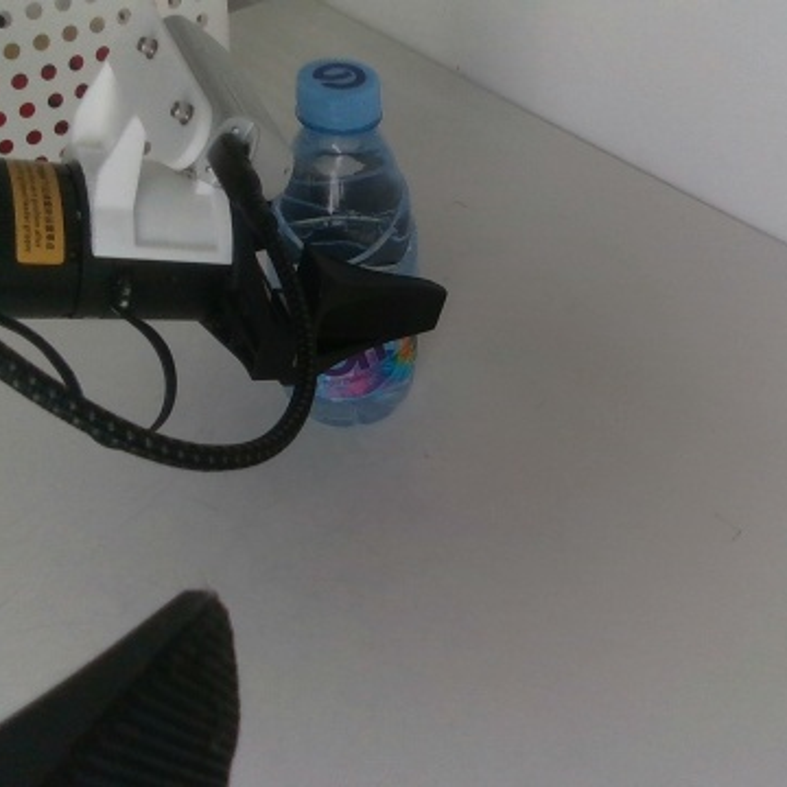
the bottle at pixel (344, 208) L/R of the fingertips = Left.
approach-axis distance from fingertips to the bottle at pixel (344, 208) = 12 inches.
